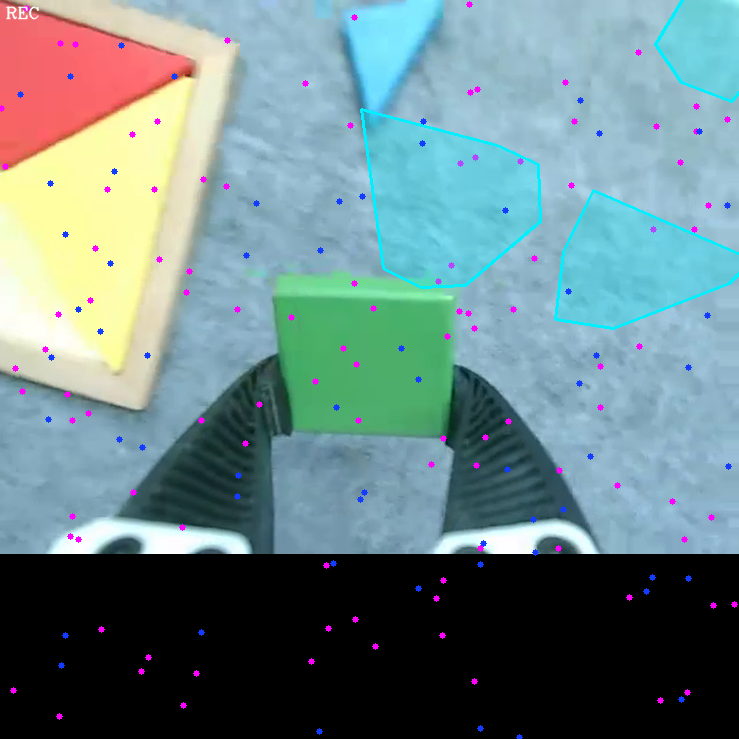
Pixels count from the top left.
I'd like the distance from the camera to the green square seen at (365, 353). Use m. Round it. 0.11 meters
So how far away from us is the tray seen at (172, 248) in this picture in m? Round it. 0.16 meters
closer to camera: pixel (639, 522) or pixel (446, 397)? Pixel (446, 397)
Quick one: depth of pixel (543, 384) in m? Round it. 0.18 meters
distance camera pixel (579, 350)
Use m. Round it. 0.18 meters
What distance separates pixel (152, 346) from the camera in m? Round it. 0.16 meters
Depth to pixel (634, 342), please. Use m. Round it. 0.18 meters
